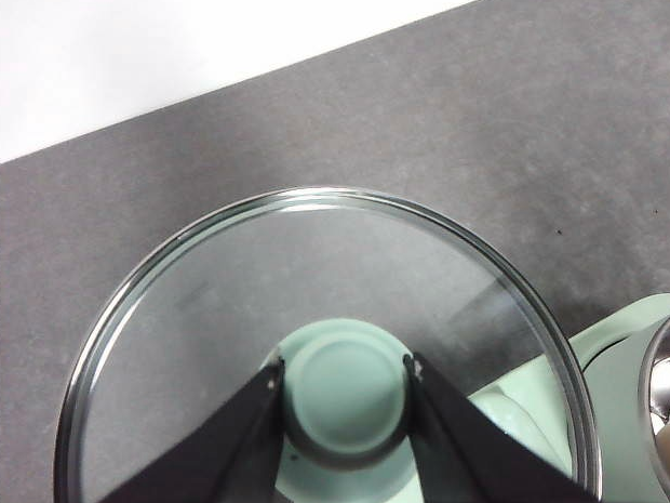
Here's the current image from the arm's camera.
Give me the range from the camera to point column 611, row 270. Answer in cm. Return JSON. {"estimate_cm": 43.8}
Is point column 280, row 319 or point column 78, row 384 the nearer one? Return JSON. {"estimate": "point column 78, row 384"}
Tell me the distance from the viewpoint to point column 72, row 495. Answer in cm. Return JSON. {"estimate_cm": 13.3}
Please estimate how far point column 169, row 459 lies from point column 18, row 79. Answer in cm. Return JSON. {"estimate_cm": 40.2}
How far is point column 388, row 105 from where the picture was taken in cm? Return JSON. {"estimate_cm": 50.7}
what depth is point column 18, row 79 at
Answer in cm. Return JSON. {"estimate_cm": 37.8}
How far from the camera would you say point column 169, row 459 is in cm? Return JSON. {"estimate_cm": 7.8}
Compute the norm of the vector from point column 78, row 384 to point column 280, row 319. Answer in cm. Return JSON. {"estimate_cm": 25.7}
